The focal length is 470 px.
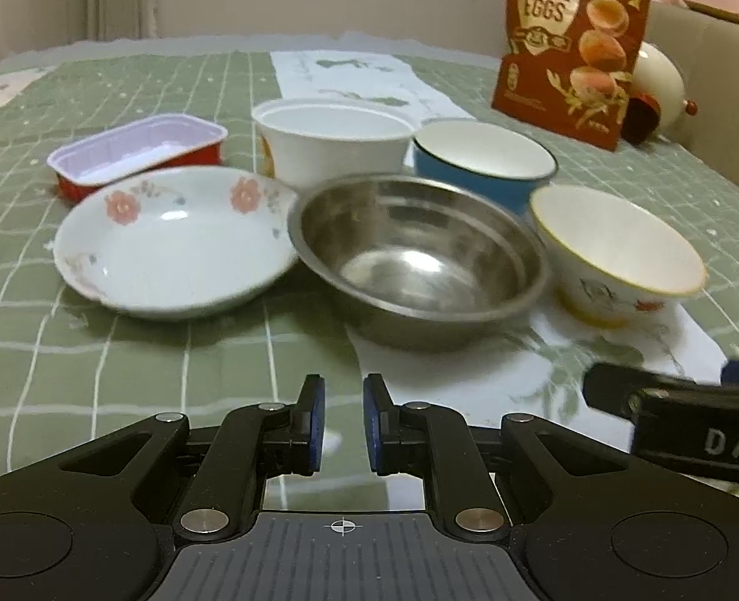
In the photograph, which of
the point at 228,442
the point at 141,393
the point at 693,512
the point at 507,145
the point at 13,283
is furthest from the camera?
the point at 507,145

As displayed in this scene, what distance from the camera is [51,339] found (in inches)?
9.49

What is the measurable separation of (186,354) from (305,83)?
0.67 meters

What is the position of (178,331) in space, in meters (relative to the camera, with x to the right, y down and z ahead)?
(-0.115, 0.020, 0.266)

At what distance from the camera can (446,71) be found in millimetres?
990

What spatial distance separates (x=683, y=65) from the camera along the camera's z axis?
2.634ft

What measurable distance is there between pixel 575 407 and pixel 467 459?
0.693ft

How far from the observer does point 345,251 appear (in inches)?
13.06

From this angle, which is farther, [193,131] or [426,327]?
[193,131]

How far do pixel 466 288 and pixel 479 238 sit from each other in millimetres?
40

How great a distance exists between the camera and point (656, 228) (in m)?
0.35

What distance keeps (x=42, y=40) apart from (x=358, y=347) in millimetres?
2140

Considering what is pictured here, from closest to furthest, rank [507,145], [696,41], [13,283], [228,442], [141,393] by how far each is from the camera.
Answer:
[228,442] → [141,393] → [13,283] → [507,145] → [696,41]

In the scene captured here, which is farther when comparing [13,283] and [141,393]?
[13,283]

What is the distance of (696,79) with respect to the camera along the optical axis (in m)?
0.77

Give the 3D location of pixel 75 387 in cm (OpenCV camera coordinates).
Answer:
(-16.2, 5.1, 22.0)

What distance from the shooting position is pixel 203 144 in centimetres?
41.1

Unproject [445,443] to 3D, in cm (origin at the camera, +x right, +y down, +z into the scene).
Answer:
(1.5, 2.8, 8.8)

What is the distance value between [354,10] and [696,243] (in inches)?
82.03

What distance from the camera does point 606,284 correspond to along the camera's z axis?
27.6 cm

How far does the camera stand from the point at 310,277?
0.32 m

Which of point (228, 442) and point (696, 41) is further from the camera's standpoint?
point (696, 41)

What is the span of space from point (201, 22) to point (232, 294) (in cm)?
225.4
